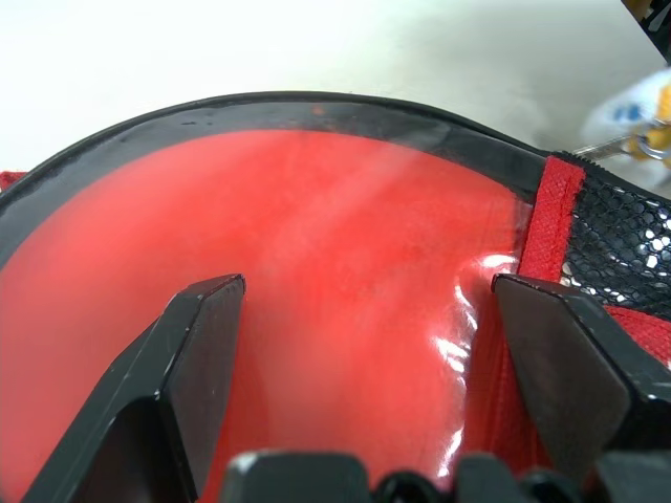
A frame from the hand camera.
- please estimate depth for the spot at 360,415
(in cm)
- 9.6 centimetres.
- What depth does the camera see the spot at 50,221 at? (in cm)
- 12.8 centimetres.
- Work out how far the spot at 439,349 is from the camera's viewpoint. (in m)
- 0.103 metres.
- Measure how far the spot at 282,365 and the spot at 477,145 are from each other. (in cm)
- 9.6 centimetres.
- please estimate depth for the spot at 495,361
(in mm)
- 98 millimetres.
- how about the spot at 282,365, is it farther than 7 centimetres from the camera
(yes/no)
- Yes.
